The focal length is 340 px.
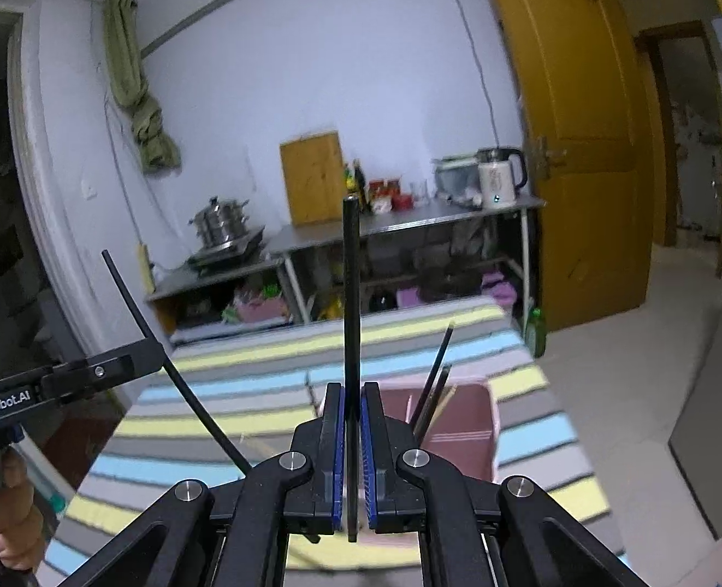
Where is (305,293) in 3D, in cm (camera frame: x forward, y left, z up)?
(152.7, 25.5, 0.2)

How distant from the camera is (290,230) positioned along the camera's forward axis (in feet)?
5.328

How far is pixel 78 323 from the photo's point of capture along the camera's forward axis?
108.7cm

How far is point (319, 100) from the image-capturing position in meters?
1.493

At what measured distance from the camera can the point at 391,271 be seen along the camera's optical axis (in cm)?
170.1

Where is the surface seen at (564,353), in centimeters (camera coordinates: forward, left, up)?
(141.6, -100.0, -28.2)

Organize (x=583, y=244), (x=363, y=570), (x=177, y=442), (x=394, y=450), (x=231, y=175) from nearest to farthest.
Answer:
(x=394, y=450), (x=363, y=570), (x=177, y=442), (x=583, y=244), (x=231, y=175)

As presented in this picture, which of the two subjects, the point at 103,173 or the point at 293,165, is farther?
the point at 293,165

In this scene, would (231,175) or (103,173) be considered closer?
(103,173)

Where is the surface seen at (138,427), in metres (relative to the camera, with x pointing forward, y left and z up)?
(0.501, 0.421, -0.250)

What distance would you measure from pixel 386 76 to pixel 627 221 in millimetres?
1444

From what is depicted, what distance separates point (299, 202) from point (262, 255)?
0.406 metres

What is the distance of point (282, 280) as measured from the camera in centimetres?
138.5

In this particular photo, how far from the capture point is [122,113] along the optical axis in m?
1.258

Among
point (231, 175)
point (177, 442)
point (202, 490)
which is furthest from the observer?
point (231, 175)

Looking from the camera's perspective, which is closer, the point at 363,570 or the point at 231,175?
the point at 363,570

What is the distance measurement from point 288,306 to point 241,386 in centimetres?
88.3

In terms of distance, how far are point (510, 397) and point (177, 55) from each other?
2.127 m

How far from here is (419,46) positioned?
1.352 m

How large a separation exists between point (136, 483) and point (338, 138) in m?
1.608

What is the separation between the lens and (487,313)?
2.035ft

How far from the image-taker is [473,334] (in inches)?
22.50

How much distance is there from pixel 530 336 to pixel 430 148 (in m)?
1.044
